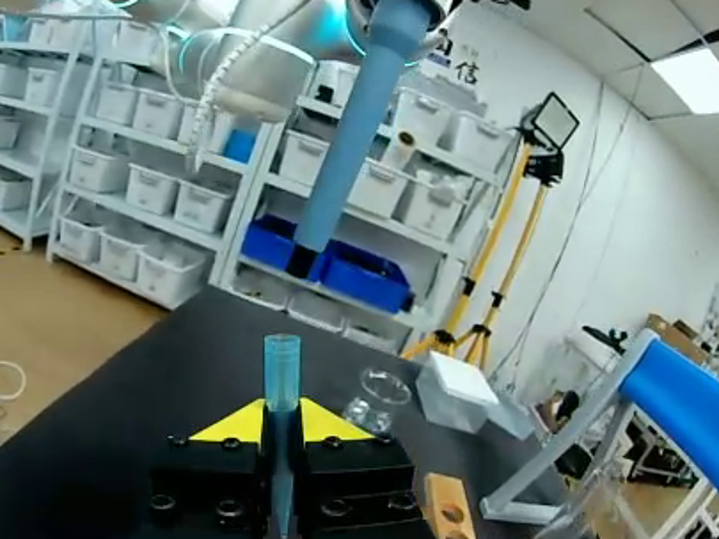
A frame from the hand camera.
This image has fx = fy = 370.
the tube at <281, 403> z-depth - 11.1 centimeters
camera range to pixel <274, 252> - 179.5 centimeters
the tube at <281, 403> to pixel <55, 298> straight line - 207.2 centimeters
viewer distance to pixel <125, 277> - 180.5 centimeters
pixel <55, 298> depth value - 148.6 centimeters
pixel <6, 373> minus pixel <522, 492> depth - 46.2 centimeters
